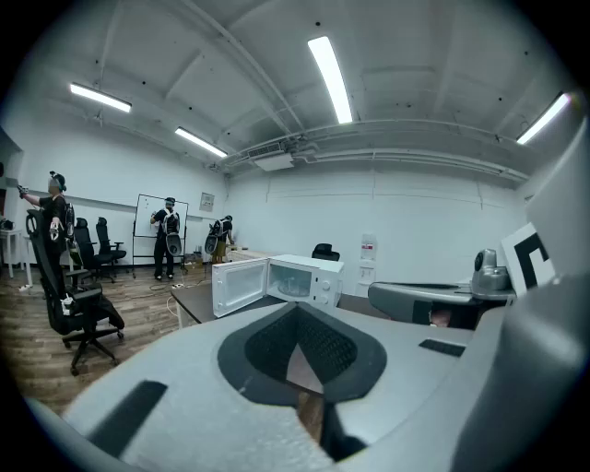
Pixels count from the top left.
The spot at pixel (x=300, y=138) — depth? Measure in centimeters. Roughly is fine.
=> 213 cm
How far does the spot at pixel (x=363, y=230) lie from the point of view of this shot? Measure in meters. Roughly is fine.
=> 2.58 m
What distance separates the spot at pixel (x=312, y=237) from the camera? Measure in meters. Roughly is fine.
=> 3.06 m
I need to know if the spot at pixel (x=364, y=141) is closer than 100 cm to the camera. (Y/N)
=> N
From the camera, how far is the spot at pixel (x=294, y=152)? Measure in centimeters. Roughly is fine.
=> 278 cm
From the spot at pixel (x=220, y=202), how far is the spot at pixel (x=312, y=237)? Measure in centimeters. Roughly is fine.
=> 339 cm
